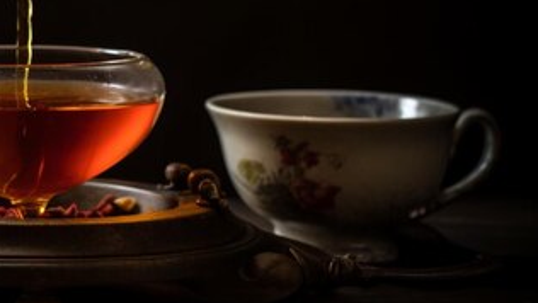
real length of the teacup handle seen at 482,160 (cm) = 4.8
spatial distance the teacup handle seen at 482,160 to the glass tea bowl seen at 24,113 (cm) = 21.9
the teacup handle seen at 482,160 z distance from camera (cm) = 102.6
